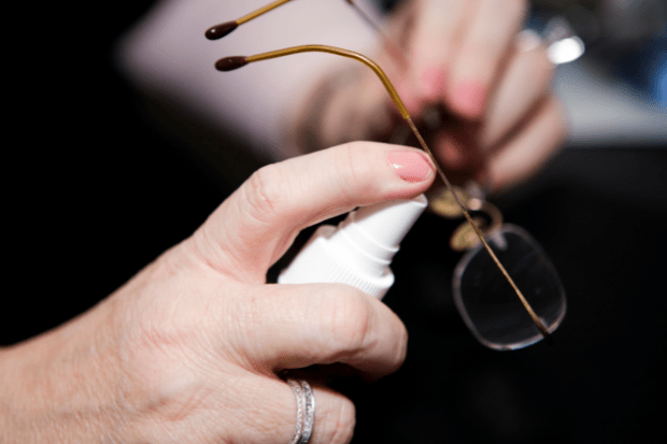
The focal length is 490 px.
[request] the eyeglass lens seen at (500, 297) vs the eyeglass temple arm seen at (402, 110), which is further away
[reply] eyeglass lens
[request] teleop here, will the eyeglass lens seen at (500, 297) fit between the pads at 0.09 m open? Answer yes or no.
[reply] yes
